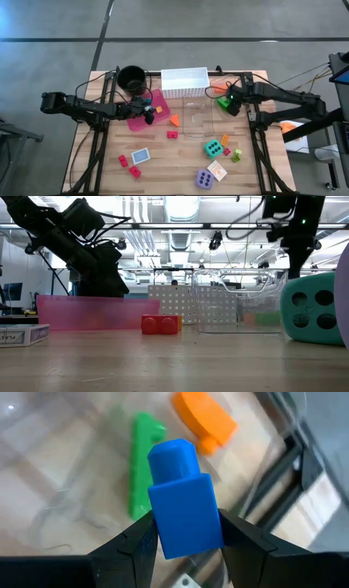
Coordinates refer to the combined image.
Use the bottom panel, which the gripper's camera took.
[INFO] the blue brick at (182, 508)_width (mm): 31
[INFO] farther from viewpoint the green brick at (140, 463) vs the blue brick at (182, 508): green brick
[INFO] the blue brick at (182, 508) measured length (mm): 60
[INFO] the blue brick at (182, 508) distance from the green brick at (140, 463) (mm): 133
